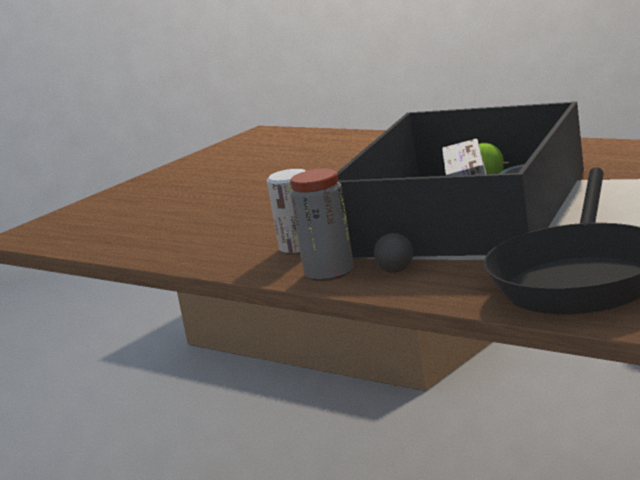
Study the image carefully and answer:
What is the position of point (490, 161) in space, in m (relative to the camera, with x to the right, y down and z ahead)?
(0.284, -0.131, 2.131)

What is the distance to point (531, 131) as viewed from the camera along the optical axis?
2.170 meters

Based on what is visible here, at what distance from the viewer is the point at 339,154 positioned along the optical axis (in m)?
2.534

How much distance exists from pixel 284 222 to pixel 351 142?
668mm

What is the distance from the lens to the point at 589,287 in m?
1.559

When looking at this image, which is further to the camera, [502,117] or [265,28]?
[265,28]

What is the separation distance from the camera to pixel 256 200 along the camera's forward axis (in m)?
2.317

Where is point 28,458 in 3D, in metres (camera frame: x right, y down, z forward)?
(-0.708, 0.530, 3.107)

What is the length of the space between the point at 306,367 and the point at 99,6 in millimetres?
1594

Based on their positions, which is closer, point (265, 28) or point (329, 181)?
point (329, 181)

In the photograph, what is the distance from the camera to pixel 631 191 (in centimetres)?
201.9

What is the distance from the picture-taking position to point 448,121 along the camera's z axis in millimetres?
2218

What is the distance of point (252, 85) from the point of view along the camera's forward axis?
4432 millimetres

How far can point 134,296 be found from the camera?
13.462 ft

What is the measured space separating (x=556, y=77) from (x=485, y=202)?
2944 millimetres

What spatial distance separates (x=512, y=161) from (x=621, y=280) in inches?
26.27

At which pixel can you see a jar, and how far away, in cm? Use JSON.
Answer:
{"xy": [321, 224], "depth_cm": 182.6}
